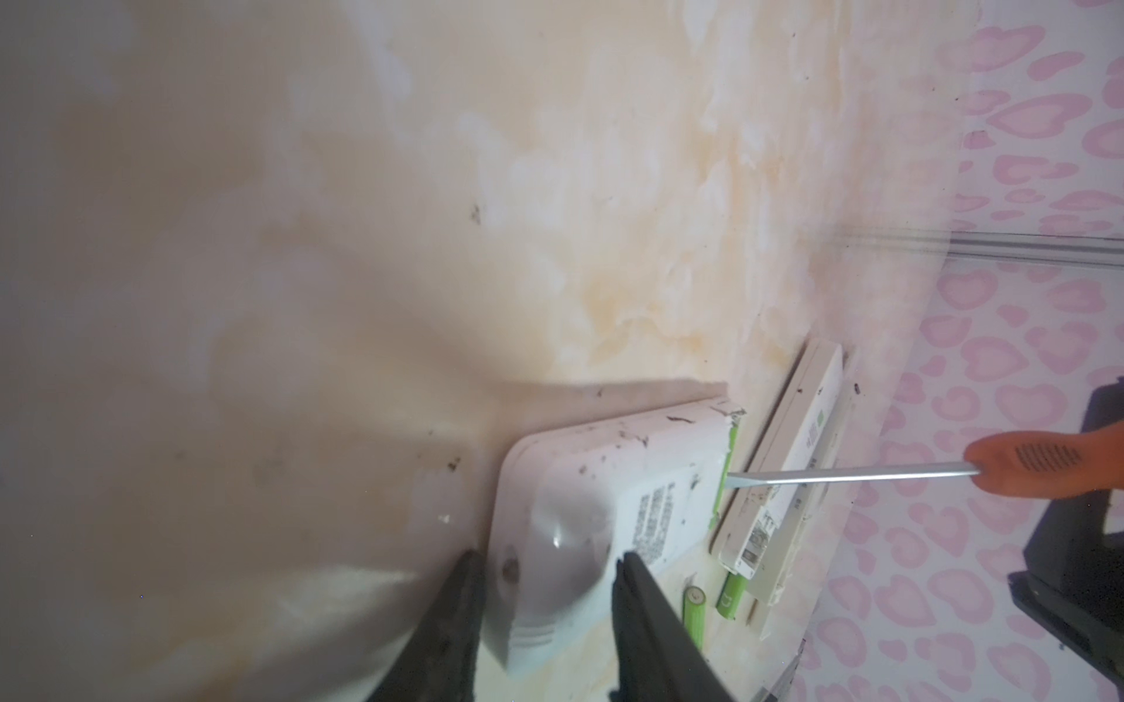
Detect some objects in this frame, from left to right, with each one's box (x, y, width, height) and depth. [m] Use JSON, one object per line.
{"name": "green cylindrical stick", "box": [683, 586, 22, 65], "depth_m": 0.204}
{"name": "green cylindrical stick", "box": [716, 573, 32, 47], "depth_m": 0.250}

